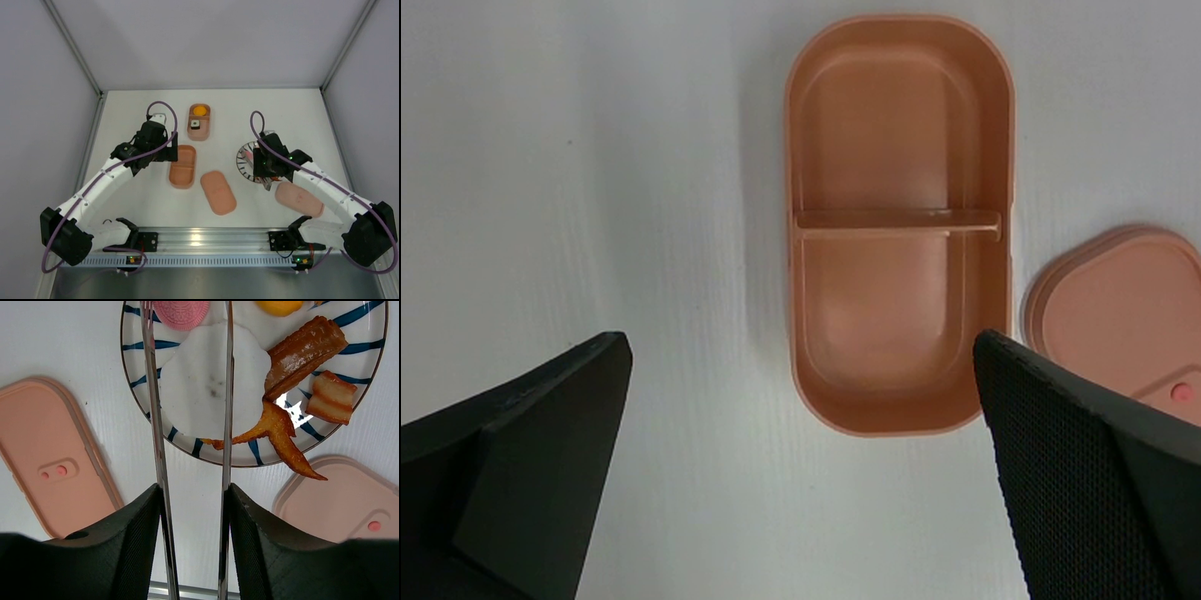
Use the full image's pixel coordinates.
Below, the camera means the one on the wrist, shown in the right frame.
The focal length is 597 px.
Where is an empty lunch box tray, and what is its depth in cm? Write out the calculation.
Position in the image: (900, 131)
Edges: (900, 15), (900, 435)
Apparent size = 435 - 15 = 420 px
Physical size ≈ 19.3 cm
Depth = focal length × physical size / apparent size = 597 × 19.3 / 420 = 27.4 cm
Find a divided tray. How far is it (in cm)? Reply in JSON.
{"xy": [900, 222], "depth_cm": 28.3}
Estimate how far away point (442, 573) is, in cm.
7.5
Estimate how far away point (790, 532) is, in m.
0.325
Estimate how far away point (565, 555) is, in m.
0.112
